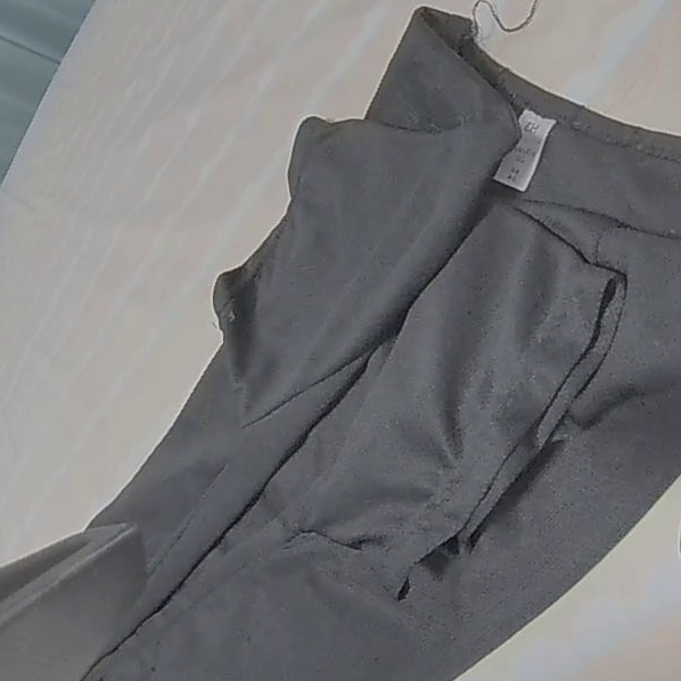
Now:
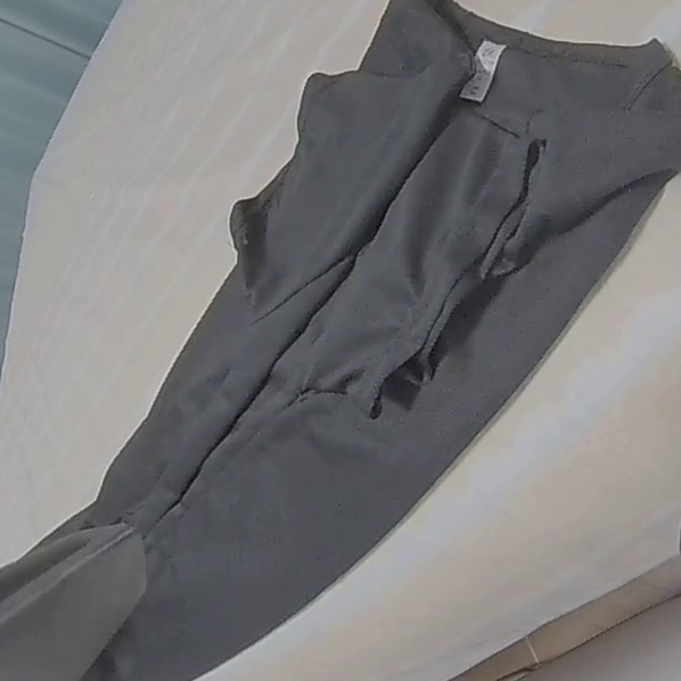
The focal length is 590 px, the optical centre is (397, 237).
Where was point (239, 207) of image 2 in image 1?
[224, 279]
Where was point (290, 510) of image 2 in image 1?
[294, 661]
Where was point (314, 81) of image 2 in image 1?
[309, 127]
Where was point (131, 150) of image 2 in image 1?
[100, 179]
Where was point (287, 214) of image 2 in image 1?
[280, 291]
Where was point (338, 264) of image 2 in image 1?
[344, 378]
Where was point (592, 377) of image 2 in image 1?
[673, 569]
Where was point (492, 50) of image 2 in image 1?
[538, 123]
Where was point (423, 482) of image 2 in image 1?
[457, 663]
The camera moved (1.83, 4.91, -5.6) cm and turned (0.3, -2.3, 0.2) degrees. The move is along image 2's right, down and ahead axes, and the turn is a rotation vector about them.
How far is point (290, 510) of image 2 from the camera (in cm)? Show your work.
Same point in image 1: (294, 661)
Lens distortion: too large to triangulate
Depth ~ 28.1 cm
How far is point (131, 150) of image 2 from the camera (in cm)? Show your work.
Same point in image 1: (100, 179)
Lens distortion: too large to triangulate
Depth ~ 73.9 cm
